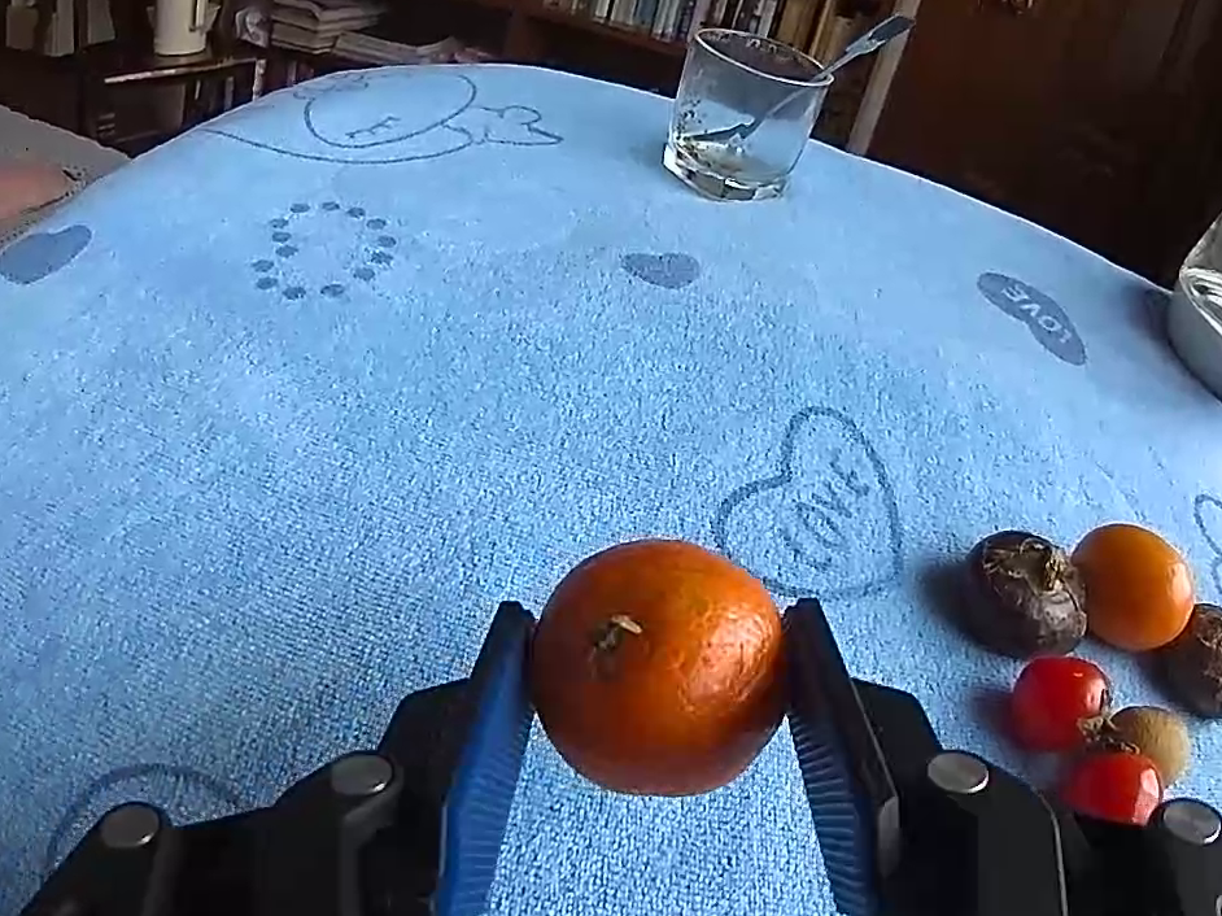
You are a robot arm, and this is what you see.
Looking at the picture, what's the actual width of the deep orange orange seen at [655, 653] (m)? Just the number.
0.035
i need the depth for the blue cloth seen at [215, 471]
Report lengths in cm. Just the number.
17.5
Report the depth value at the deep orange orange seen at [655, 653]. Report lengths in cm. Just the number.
10.2
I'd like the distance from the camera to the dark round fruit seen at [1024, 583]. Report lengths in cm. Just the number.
19.9
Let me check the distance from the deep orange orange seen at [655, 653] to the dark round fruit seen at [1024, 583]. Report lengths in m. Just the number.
0.140
